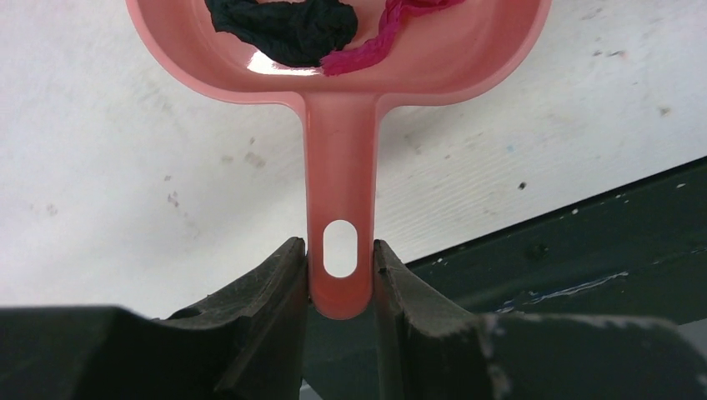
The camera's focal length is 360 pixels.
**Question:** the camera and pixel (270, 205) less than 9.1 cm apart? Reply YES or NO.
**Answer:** NO

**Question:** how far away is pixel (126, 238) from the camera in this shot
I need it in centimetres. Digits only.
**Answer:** 24.3

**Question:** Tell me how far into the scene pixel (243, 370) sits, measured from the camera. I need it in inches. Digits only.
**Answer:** 2.3

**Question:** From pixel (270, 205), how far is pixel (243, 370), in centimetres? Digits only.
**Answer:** 17.1

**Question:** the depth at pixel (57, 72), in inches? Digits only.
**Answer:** 7.4

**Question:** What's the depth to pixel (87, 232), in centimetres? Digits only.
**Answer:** 24.2

